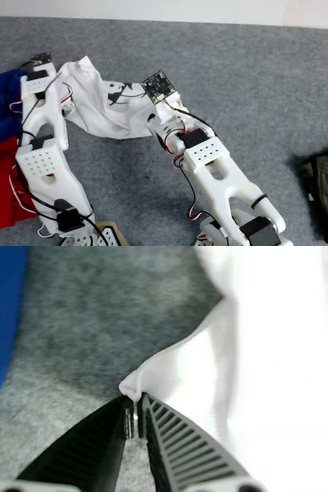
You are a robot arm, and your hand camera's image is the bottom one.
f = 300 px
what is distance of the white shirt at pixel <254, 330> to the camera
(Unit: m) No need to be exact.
I'd say 0.11 m.
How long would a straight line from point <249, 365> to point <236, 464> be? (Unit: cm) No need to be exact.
Roughly 4 cm in a straight line.
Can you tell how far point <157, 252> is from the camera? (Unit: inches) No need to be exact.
The camera is 4 in from point <157, 252>.
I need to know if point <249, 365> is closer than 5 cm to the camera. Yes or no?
no
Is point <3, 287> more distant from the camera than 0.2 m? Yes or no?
no
